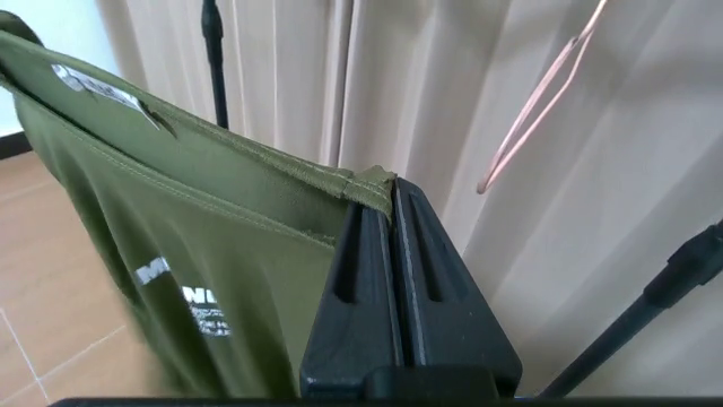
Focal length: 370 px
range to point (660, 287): 346 millimetres
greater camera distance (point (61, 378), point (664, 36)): point (61, 378)
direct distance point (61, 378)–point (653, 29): 1345 millimetres
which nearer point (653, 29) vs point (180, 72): point (653, 29)
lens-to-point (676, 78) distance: 443 millimetres
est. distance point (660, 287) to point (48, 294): 1417 millimetres
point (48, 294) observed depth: 1069 millimetres
